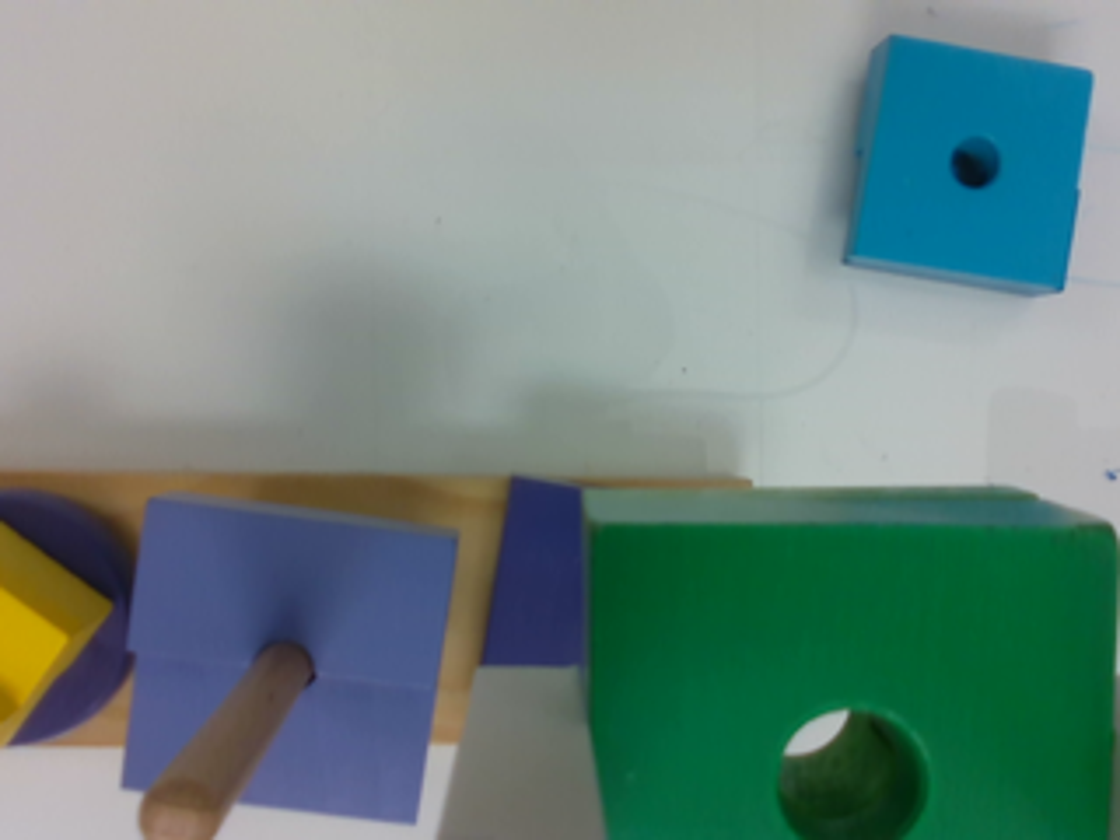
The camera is 36.2cm above the tabletop.
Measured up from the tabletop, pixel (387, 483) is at 1.8cm.
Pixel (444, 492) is 1.9cm above the tabletop.
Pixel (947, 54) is 2.6cm above the tabletop.
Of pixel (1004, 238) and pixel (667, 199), pixel (1004, 238) is higher.
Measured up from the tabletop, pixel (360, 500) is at 1.8cm.
